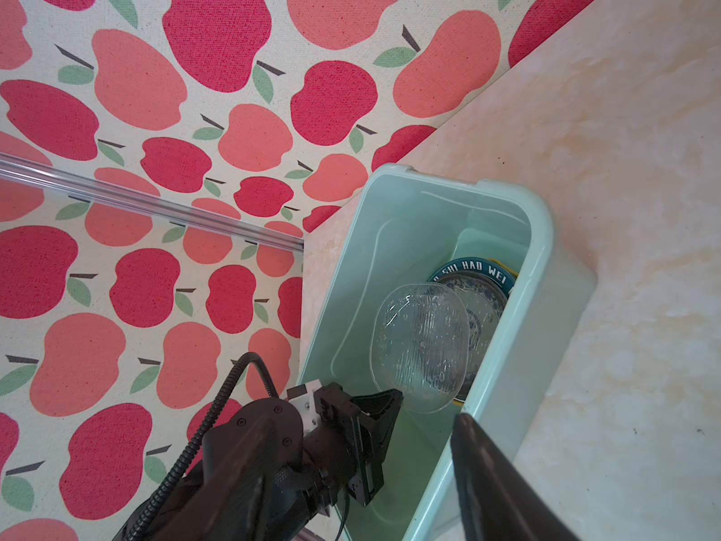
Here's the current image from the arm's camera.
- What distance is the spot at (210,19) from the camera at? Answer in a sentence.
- Looking through the camera, the spot at (210,19) is about 0.426 meters away.
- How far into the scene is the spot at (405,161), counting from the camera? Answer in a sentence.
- From where the picture was taken, the spot at (405,161) is about 0.647 meters away.
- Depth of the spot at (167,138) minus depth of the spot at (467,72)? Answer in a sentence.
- In this image, the spot at (167,138) is behind the spot at (467,72) by roughly 0.123 meters.
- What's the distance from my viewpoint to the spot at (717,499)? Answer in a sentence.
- The spot at (717,499) appears at a camera distance of 0.251 meters.
